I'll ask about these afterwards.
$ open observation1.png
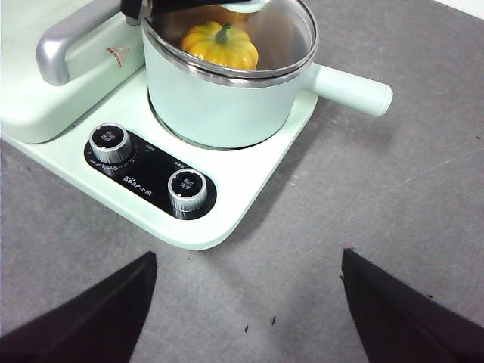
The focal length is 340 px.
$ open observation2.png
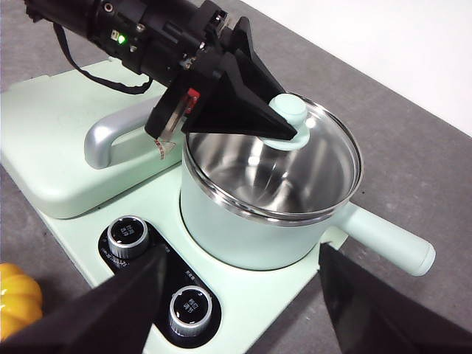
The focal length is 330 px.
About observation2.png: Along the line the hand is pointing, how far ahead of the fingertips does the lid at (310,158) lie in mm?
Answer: approximately 209 mm
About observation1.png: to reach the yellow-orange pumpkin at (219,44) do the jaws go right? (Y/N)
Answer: N
